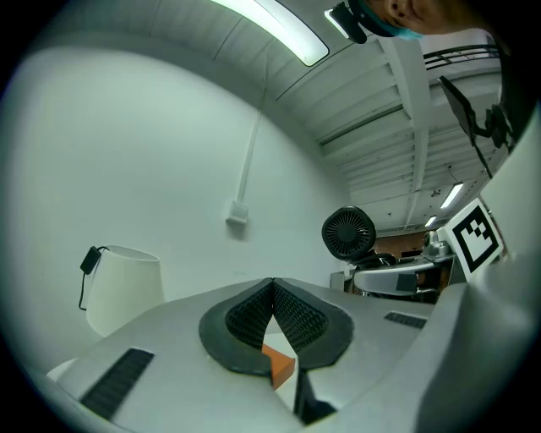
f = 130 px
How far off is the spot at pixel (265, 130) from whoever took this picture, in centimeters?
Roughly 84.9 cm
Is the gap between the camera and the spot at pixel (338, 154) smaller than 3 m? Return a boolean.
True
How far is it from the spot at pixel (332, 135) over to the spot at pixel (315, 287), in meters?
Roughly 1.836 m
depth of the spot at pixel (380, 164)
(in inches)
Roughly 65.7 in
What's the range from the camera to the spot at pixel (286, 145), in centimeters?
Roughly 98.5 cm
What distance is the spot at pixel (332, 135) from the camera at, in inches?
Roughly 54.5 in
